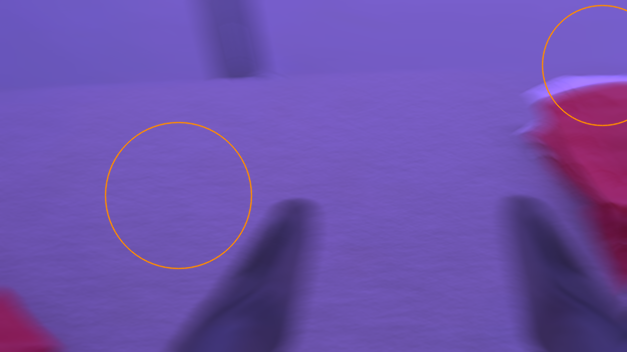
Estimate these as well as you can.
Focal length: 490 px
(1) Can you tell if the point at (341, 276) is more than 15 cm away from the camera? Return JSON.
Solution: {"value": true}
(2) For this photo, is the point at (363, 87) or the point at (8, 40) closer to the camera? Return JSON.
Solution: {"value": "point at (363, 87)"}
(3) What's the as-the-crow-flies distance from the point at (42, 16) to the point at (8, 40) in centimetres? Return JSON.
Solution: {"value_cm": 7.4}
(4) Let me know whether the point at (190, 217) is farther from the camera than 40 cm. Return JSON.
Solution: {"value": false}
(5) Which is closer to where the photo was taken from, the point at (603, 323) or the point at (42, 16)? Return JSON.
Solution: {"value": "point at (603, 323)"}
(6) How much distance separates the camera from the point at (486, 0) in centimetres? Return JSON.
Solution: {"value_cm": 66.7}
